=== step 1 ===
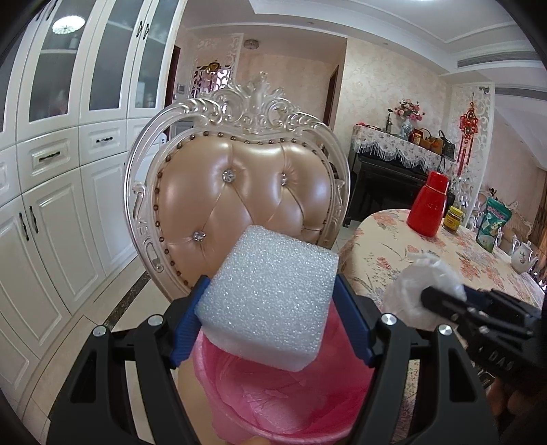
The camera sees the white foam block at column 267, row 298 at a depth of 9.7 cm.
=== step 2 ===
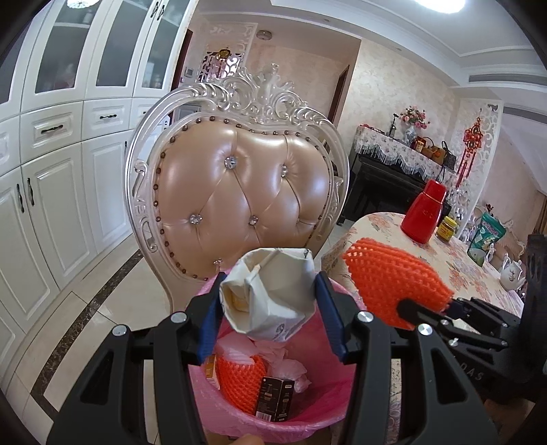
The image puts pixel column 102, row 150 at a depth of 83.0 cm.
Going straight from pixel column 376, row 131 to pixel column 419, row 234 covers 193.1 cm.
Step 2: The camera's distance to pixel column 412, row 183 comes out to 213.4 cm.
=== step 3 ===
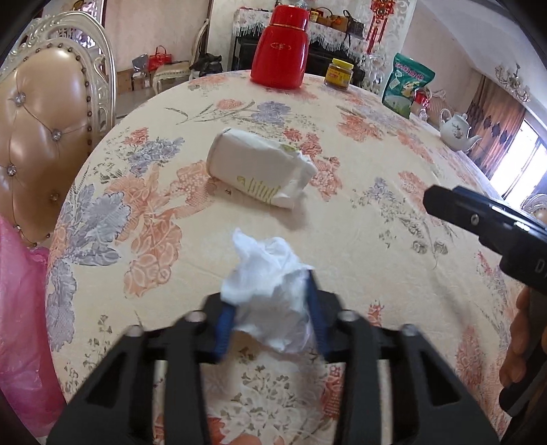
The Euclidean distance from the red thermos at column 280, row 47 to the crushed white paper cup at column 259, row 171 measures 41.9 cm.
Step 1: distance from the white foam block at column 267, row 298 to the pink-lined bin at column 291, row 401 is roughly 33.7 cm
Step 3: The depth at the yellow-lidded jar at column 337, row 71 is 53.9 cm.
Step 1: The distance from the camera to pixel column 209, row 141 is 37.7 cm.
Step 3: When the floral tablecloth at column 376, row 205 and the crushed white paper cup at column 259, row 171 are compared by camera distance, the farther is the floral tablecloth.
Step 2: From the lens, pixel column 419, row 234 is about 64.5 cm away.
